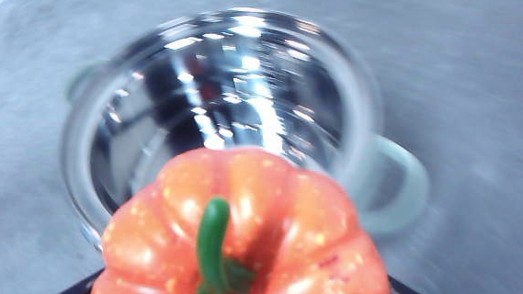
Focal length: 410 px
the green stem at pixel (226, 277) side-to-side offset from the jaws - 0.3 cm left
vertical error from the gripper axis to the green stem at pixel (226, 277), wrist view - 2.1 cm up
